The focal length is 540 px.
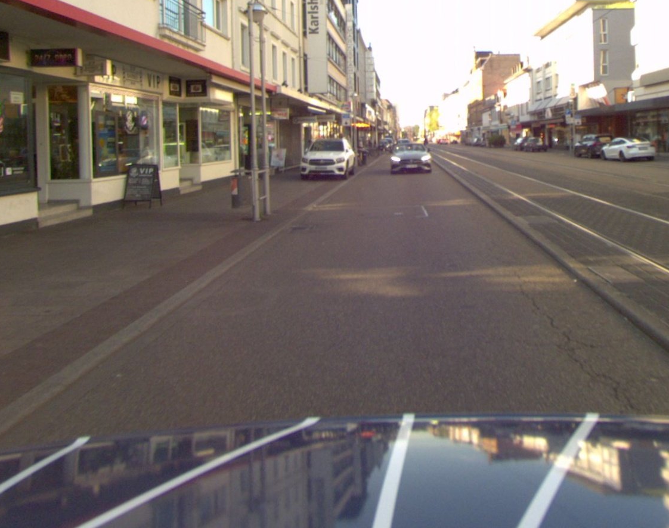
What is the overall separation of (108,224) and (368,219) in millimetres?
5243

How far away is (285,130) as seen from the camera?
28280 millimetres

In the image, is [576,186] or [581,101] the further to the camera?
[581,101]

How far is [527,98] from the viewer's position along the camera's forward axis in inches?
2694

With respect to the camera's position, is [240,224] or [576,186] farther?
[576,186]

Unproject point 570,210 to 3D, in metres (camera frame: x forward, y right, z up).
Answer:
(10.82, 4.95, 1.08)

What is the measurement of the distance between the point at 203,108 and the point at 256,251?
10.4 m

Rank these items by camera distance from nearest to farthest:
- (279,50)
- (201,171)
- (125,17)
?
1. (125,17)
2. (201,171)
3. (279,50)

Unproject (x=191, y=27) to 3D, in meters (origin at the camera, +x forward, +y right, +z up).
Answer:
(16.65, -4.45, 7.39)

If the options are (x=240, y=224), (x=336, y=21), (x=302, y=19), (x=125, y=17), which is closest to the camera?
(x=240, y=224)

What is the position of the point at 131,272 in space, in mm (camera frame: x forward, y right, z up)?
(7781, -2589, -26)

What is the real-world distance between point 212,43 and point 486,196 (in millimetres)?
10729

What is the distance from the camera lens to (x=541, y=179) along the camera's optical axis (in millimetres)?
18039

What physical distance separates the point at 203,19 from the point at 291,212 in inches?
352

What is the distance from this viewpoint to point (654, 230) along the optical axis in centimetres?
836

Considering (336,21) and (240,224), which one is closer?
(240,224)

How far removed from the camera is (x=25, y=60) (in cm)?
960

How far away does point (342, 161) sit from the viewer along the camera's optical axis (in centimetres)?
2075

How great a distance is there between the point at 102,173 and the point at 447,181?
37.2 ft

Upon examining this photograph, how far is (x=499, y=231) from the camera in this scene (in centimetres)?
932

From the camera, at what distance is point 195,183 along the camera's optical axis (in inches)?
702

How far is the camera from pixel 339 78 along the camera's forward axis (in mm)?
50515

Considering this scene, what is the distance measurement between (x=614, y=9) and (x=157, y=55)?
44.7 m
